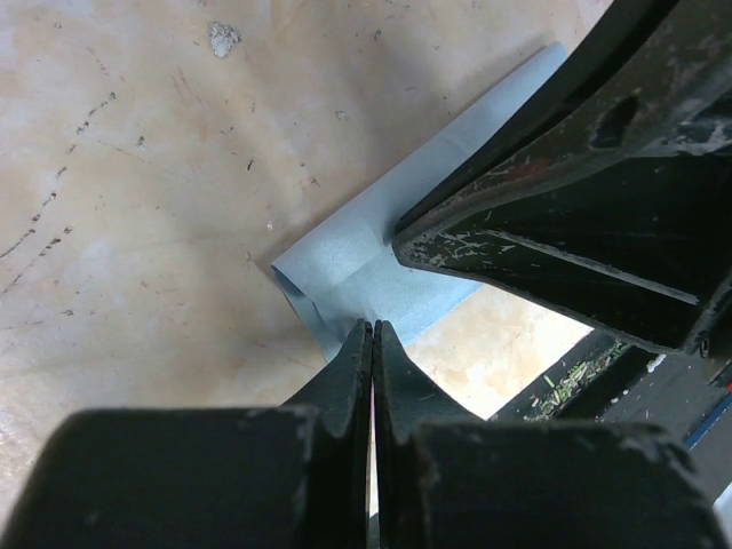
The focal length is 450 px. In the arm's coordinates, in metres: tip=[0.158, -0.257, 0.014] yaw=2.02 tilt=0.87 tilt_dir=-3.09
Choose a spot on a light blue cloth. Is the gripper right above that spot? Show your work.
Light blue cloth: pixel (355, 257)
Going straight down, the gripper lands at: (368, 329)
Error right in the picture ≈ -0.007 m
Error up in the picture ≈ 0.025 m
Picture right, in the arm's axes = (cos(yaw), sin(yaw)) = (cos(2.02), sin(2.02)) = (-0.434, 0.901)
Picture up, in the arm's axes = (-sin(yaw), cos(yaw)) = (-0.901, -0.434)
Move = error right × picture right + error up × picture up = -0.007 × (-0.434, 0.901) + 0.025 × (-0.901, -0.434) = (-0.019, -0.017) m
New position = tip + move = (0.158, -0.257) + (-0.019, -0.017) = (0.139, -0.274) m
Length of the move = √((-0.019)² + (-0.017)²) = 0.025 m
Lined up (within 0.02 m)? 0.025 ≥ 0.02, so no
